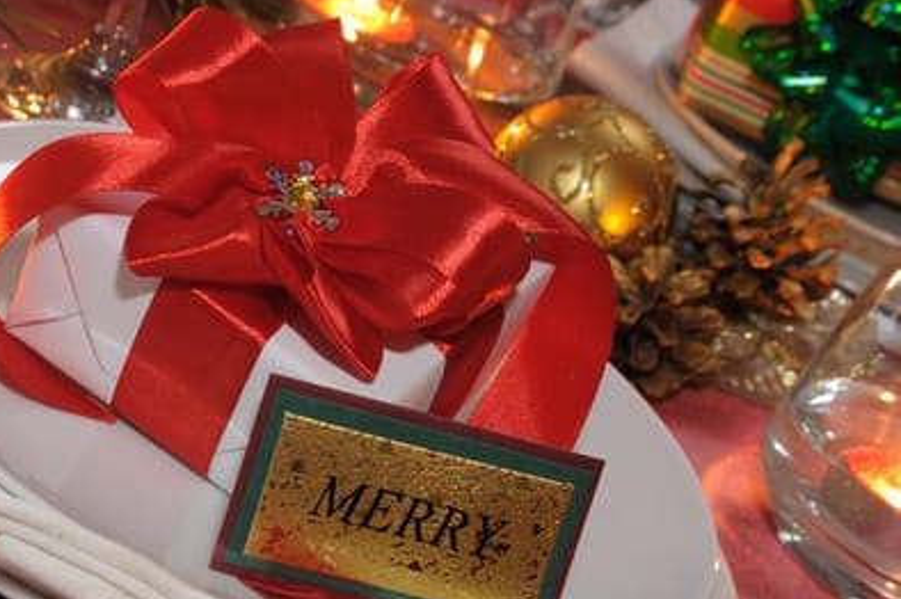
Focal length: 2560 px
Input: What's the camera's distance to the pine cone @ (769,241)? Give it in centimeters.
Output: Depth: 83.1 centimeters.
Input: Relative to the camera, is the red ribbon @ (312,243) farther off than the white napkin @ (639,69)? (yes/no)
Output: No.
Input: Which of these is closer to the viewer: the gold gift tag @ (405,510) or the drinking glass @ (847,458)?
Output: That would be the gold gift tag.
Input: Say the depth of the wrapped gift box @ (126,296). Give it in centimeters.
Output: 62.4 centimeters or so.
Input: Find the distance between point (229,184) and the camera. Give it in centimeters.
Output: 63.6 centimeters or so.
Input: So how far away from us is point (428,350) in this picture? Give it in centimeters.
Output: Its depth is about 63.6 centimeters.
